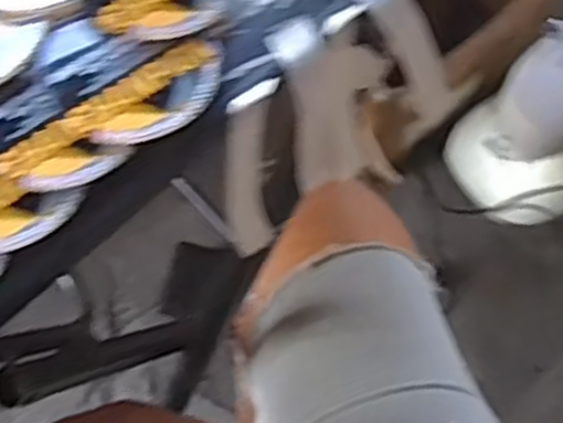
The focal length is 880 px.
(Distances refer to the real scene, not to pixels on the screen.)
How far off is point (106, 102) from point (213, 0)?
0.068 m

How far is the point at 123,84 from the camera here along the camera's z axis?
0.373m

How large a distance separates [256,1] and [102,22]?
70 millimetres

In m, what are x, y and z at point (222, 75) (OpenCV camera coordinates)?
(-0.026, -0.059, 0.377)

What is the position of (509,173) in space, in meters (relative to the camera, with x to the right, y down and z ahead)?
(0.271, -0.046, 1.044)

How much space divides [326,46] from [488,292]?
73.6 centimetres

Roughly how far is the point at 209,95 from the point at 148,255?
0.738m

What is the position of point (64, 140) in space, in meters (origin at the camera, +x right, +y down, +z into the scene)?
(-0.090, -0.030, 0.362)

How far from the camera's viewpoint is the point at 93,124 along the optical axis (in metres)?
0.364

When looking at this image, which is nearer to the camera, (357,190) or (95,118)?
(95,118)

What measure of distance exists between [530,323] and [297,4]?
0.744 m

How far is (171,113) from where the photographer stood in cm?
36.6

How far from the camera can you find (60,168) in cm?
35.9

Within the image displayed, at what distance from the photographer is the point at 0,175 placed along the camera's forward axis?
360 millimetres

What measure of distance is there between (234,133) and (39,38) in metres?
0.095

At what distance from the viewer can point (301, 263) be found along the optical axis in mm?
641

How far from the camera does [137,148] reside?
364 mm

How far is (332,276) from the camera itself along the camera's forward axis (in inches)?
24.86

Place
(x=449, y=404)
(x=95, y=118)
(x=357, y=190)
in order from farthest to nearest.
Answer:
(x=357, y=190), (x=449, y=404), (x=95, y=118)

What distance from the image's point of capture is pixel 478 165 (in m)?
1.054

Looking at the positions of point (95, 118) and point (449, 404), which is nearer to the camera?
point (95, 118)

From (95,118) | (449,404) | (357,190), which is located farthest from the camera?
(357,190)
